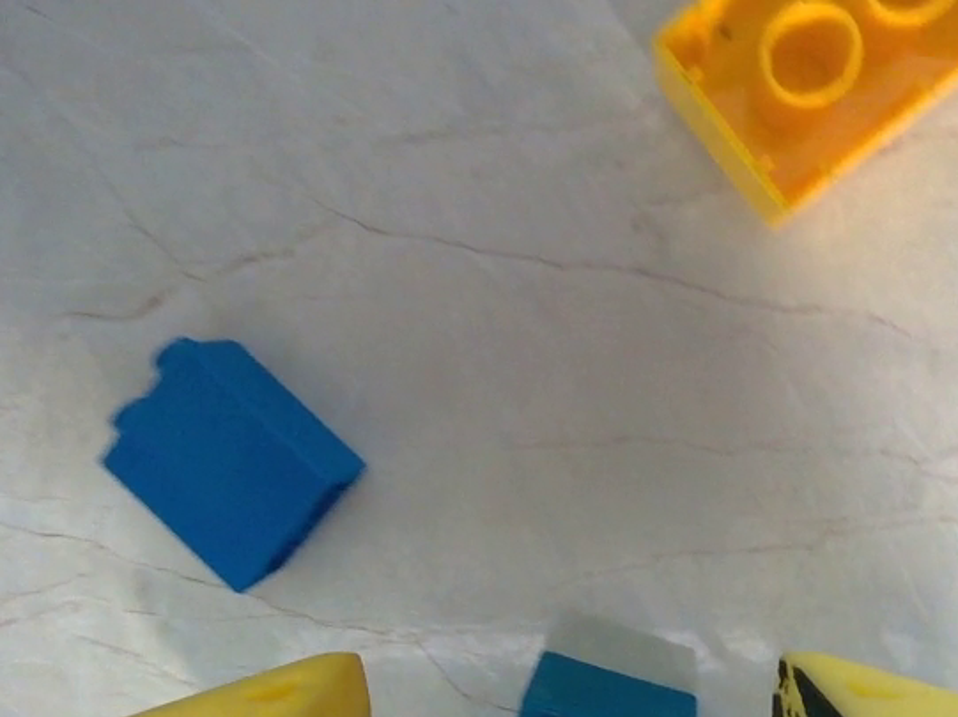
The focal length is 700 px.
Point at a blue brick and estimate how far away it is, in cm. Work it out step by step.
Location: (222, 452)
Edges: (161, 521), (285, 390)
Size in the image = sqrt((285 - 161)**2 + (521 - 390)**2) = 180 px
True size ~ 3.4 cm
Depth = focal length * true size / size in the image = 700 * 3.4 / 180 = 13.2 cm
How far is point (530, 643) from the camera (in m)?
0.140
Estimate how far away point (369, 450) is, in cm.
14.0
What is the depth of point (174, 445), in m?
0.131
